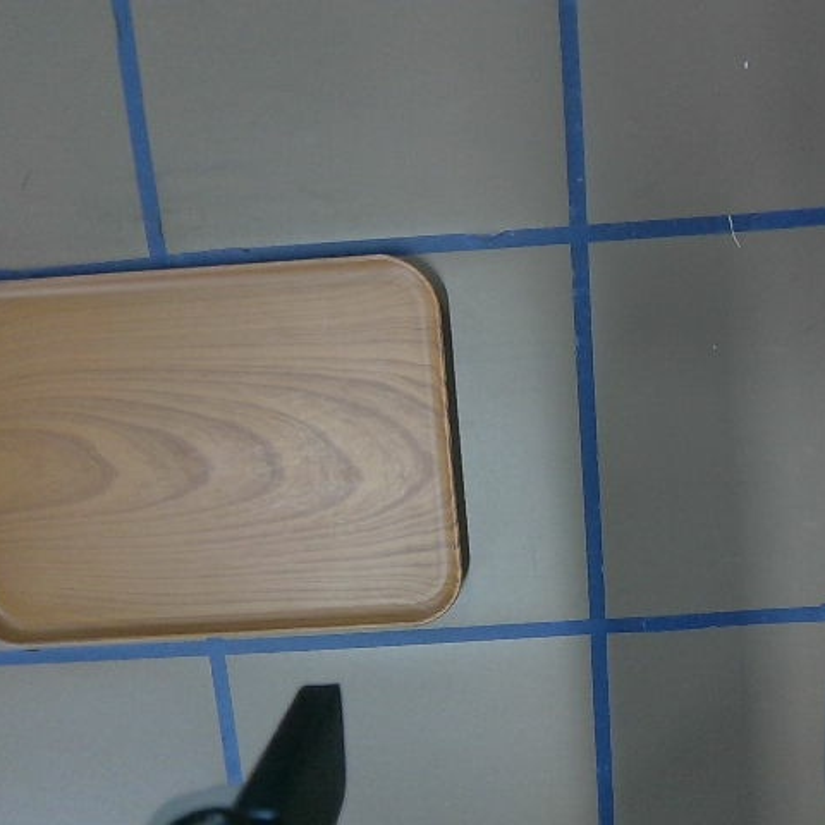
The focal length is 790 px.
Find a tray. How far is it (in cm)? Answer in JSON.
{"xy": [210, 451], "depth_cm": 48.0}
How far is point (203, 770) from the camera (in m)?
0.523
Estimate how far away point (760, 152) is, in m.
0.443
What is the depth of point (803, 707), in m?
0.507
